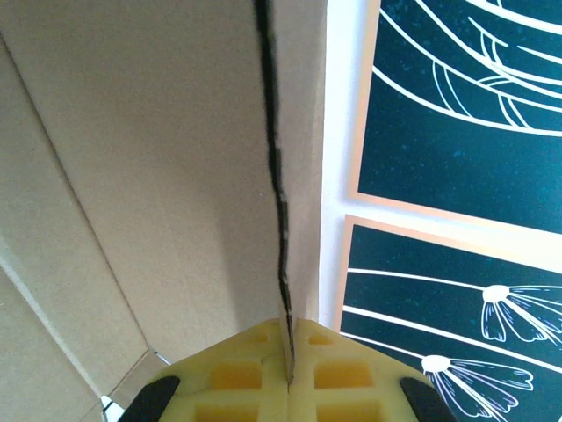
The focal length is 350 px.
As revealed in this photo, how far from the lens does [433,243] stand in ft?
1.252

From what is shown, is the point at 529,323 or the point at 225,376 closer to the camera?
the point at 225,376

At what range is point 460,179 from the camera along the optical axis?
0.335 m

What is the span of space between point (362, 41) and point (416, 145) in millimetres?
110

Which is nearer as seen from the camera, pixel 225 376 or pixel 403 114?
pixel 225 376

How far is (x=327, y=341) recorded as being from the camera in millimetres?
78

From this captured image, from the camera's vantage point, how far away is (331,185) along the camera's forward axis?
399 millimetres

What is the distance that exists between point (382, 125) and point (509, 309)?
25.0 cm

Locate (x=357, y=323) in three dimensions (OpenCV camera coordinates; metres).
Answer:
(0.112, 0.157, 0.494)

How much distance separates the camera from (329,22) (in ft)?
1.032

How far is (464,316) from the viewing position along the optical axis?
0.411 m

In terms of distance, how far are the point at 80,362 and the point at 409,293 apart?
35.7 centimetres

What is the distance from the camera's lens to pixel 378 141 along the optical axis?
0.352 meters

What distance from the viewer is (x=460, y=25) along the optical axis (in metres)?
0.276

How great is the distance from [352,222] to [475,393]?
297 millimetres

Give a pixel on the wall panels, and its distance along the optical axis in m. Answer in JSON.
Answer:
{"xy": [457, 115], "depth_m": 0.309}

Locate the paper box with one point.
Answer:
(159, 176)

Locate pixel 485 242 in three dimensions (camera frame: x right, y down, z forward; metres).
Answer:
(0.212, 0.030, 0.356)

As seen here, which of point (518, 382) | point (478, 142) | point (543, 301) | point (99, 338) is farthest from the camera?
point (518, 382)
